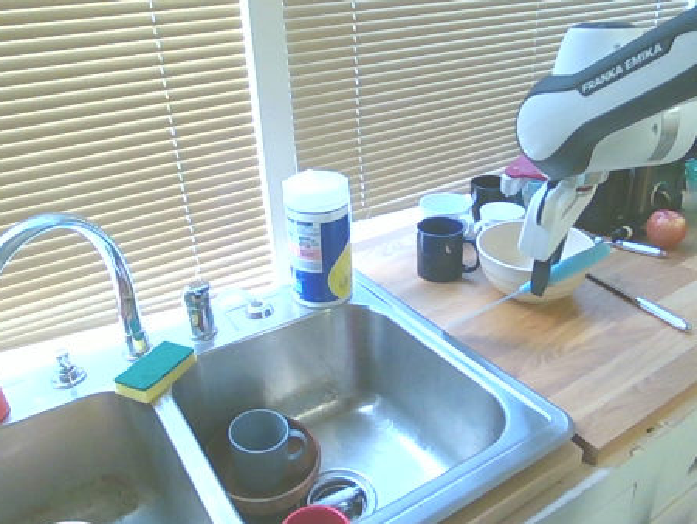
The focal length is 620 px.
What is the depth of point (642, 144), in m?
0.577
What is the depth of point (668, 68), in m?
0.461
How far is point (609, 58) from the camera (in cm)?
50.9
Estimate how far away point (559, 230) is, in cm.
71.9
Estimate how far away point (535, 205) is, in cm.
67.3
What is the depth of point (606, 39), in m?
0.628
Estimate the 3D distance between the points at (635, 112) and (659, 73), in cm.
3.6
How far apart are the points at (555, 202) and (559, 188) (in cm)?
3.4
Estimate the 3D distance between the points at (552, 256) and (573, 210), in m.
0.063
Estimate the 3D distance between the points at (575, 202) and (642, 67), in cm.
29.1
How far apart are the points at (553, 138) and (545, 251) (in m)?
0.174
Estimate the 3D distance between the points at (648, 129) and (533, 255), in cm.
19.0
